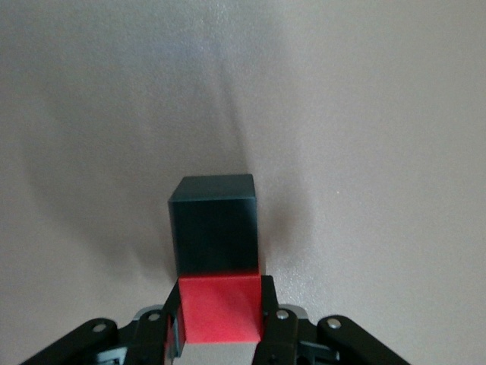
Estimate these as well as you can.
Question: Could you estimate how far the red cube is from the camera?
1) 121 mm
2) 205 mm
3) 43 mm
4) 72 mm
Answer: 1)

Question: Tell me if the red cube would slide into a 10 mm opening without touching the sides.
1) No
2) Yes
Answer: 1)

